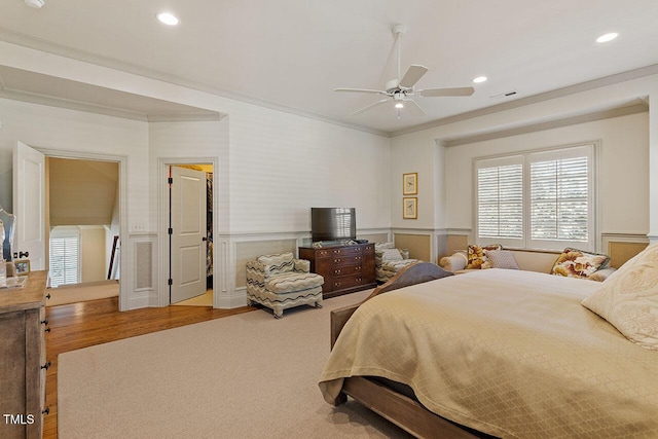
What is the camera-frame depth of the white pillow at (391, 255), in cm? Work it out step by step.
Edges: (381, 258), (402, 256)
Actual span across the view ≈ 39.1 cm
Span in pixels = √((402 − 381)² + (258 − 256)²) = 21 px
Focal length ≈ 320 px
Distance from the camera = focal length × actual span / span in pixels = 320 × 39.1 / 21 = 595.8 cm
